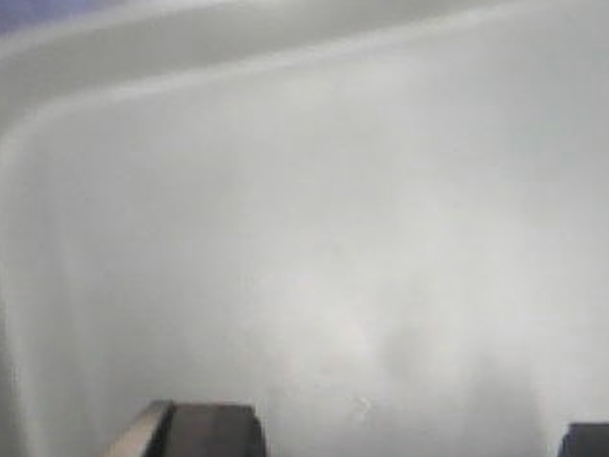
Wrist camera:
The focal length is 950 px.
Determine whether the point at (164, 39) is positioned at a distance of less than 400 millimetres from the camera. yes
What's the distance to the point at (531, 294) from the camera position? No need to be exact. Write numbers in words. two hundred millimetres
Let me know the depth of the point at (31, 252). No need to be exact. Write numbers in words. two hundred seventeen millimetres
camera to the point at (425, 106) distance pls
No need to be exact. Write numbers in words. two hundred ten millimetres
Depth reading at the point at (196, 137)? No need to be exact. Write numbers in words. two hundred seventeen millimetres
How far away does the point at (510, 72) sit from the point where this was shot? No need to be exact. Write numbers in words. two hundred five millimetres
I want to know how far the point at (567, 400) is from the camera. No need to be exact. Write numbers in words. one hundred ninety-four millimetres
